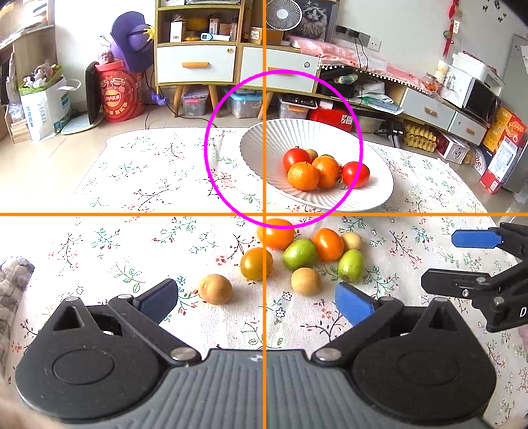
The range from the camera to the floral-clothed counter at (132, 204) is 26cm.
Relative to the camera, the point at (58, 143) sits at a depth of 94cm.
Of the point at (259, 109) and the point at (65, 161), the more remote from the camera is the point at (259, 109).
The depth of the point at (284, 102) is 110cm.
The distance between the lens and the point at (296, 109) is 115cm.
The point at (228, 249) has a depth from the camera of 24cm.
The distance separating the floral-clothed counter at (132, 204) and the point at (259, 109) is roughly 108cm.
